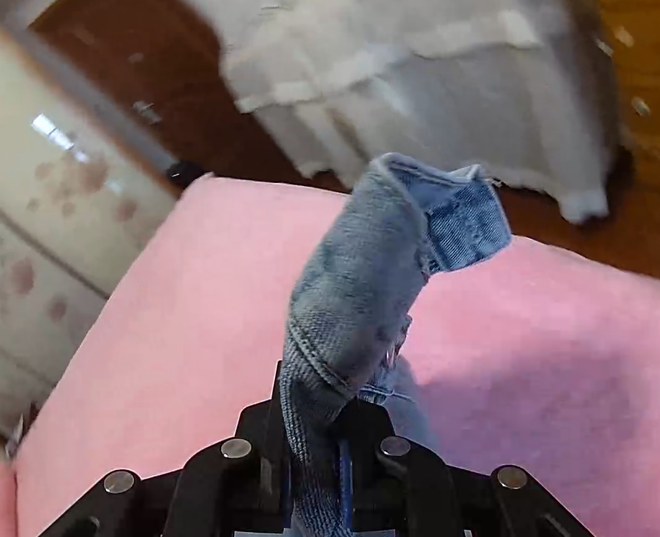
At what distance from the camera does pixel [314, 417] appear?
0.087 m

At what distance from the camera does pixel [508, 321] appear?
0.347 m

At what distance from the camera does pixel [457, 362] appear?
0.354 m

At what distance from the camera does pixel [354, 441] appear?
0.082 m

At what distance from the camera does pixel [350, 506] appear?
0.066 m

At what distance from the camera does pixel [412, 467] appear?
0.070 m

